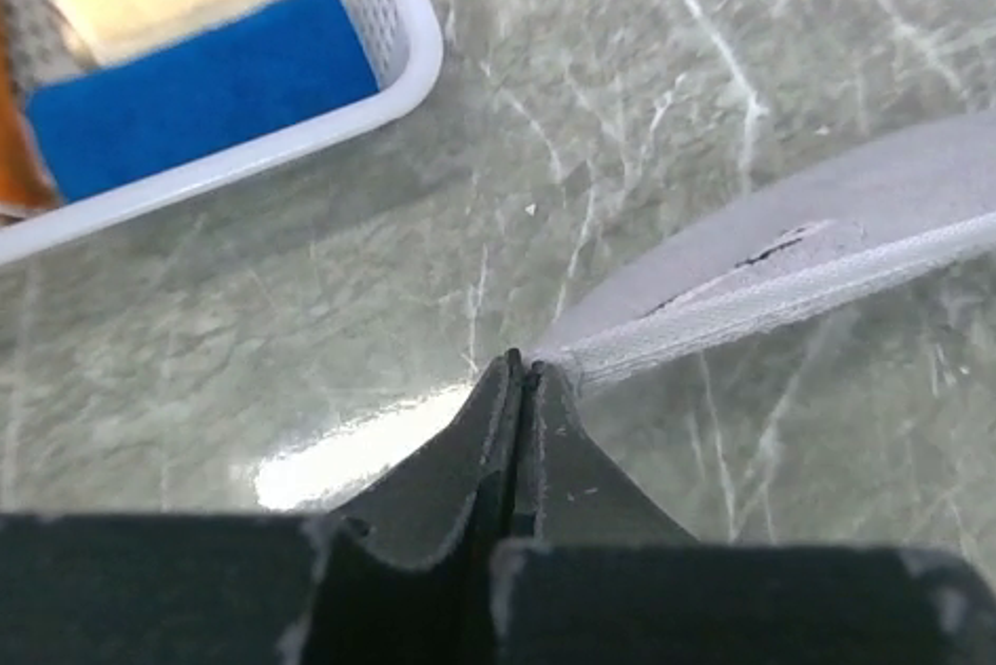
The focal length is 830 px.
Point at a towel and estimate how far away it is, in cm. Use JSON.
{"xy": [285, 64], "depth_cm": 39.6}
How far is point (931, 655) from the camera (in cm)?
3.1
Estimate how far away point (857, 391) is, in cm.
45.2
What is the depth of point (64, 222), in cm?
32.9
